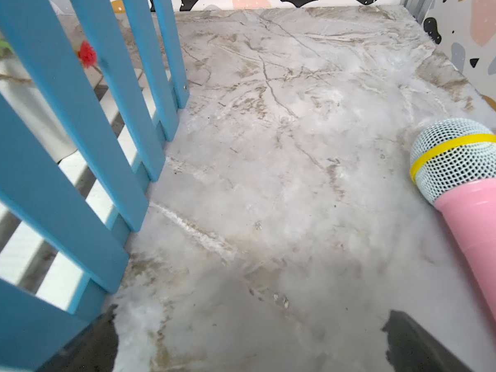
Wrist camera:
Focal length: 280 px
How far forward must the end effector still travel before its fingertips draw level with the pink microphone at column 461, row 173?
7.8 cm.

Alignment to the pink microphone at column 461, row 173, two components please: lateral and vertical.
Right 11.7 cm; up 1.5 cm.

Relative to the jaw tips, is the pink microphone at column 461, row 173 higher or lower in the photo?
Higher.

